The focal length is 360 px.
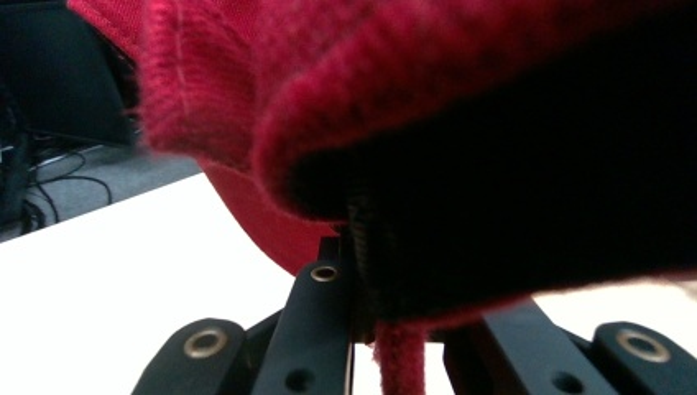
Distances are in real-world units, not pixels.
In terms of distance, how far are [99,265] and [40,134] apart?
1656 millimetres

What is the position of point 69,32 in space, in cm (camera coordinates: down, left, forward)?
(-54.9, 91.8, 115.3)

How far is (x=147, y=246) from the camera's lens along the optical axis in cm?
35.0

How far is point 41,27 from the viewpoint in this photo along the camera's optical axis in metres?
1.177

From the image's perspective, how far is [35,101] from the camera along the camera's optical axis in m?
1.393

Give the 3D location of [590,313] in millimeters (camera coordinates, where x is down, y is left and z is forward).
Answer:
(97, -206, 300)

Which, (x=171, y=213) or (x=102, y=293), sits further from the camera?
(x=171, y=213)

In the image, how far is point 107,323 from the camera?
0.288m

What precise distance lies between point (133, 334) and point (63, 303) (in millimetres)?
78

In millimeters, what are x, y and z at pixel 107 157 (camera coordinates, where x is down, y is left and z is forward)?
(-186, 1062, 1543)

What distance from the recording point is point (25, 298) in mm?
304

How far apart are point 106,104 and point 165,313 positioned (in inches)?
51.44

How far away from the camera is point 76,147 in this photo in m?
1.591

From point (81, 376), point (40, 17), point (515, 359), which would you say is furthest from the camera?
point (40, 17)

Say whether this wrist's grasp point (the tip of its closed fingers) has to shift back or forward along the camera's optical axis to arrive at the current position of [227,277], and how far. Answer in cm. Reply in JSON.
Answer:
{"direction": "forward", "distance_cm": 21.2}

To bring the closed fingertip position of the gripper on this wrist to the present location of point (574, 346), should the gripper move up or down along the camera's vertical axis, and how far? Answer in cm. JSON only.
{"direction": "down", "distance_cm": 1.8}

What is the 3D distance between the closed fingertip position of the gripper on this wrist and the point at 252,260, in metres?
0.255

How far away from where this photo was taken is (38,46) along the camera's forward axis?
1229 mm

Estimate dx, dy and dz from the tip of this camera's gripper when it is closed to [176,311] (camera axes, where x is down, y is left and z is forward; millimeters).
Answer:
(89, 156, 186)

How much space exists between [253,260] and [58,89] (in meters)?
1.475

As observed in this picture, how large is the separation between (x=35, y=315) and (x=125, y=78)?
4.054 ft

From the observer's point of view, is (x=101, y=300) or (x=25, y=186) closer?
(x=101, y=300)

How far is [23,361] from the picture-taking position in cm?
26.5

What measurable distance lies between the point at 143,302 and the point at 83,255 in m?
0.095

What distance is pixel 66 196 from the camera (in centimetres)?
132.7

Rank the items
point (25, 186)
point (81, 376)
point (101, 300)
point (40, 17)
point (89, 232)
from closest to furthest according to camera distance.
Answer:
point (81, 376), point (101, 300), point (89, 232), point (40, 17), point (25, 186)
